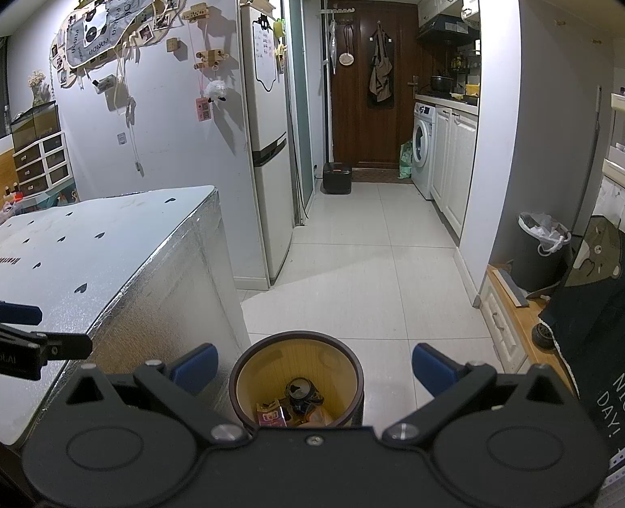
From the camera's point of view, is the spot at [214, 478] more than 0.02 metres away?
Yes.
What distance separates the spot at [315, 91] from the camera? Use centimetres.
It's about 261 centimetres away.
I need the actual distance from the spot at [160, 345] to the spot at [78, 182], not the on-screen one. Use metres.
The distance is about 1.55 metres.
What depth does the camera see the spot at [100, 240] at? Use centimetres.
It's 52 centimetres away.
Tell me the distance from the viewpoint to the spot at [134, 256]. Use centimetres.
Maybe 45 centimetres.
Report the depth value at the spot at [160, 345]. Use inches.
18 inches, roughly.
